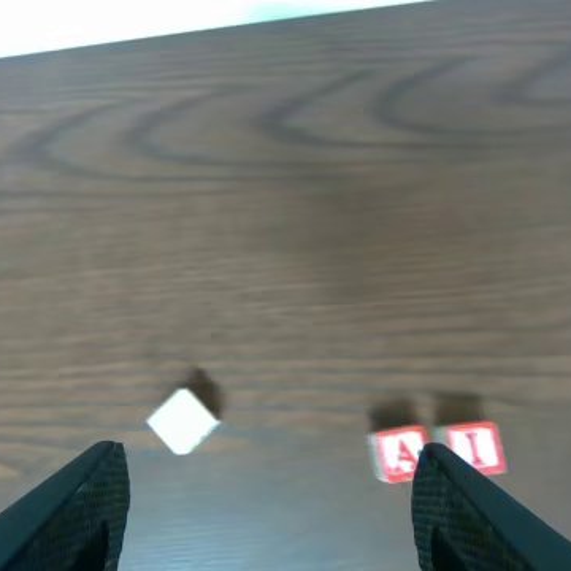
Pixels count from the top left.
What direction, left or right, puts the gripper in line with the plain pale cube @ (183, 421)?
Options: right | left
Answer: left
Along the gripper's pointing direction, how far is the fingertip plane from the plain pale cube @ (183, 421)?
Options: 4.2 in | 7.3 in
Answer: 7.3 in
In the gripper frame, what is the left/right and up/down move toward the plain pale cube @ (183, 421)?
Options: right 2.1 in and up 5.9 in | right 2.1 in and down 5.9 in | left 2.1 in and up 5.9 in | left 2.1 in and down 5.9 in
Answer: left 2.1 in and down 5.9 in
